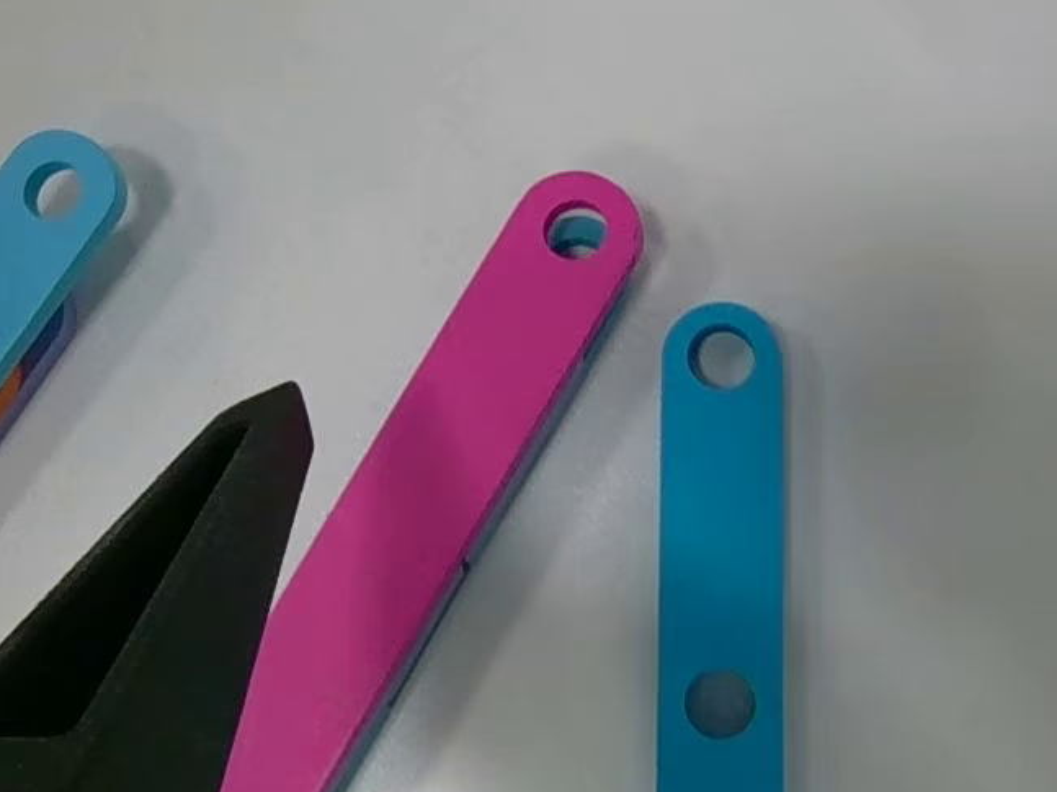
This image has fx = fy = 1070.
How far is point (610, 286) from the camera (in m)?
0.159
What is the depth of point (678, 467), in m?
0.158
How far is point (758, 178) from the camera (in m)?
0.173
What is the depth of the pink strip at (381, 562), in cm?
15.3
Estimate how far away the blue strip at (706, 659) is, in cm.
15.2
